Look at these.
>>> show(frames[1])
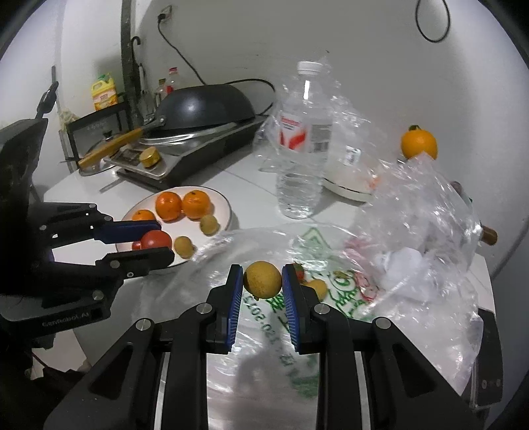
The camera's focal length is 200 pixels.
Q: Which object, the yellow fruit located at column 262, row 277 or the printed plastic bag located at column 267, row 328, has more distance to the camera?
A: The printed plastic bag
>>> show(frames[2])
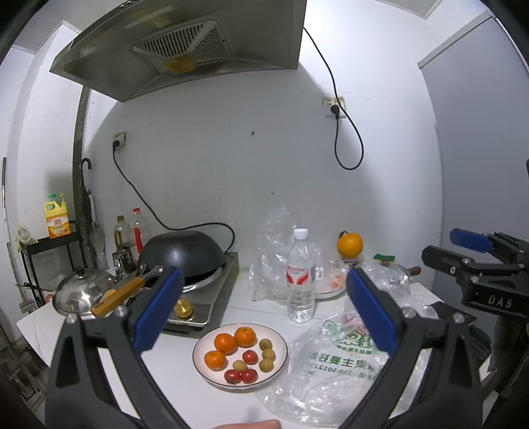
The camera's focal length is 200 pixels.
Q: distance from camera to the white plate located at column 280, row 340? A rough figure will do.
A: 341 mm
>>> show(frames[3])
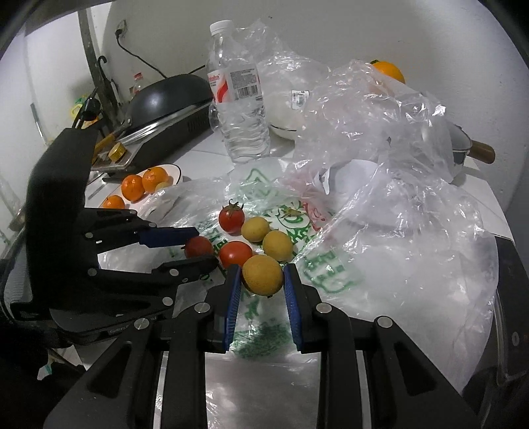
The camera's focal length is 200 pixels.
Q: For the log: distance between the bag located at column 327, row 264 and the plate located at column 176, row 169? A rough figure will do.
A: 258 mm
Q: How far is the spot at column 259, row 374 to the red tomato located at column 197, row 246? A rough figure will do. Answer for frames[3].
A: 118 mm
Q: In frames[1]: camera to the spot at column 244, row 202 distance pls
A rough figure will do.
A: 350 mm
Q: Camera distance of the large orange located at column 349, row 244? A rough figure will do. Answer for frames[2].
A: 645 mm
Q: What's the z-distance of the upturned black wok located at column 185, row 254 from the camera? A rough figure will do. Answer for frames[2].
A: 537 mm
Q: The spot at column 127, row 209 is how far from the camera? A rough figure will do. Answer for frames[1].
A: 343 mm
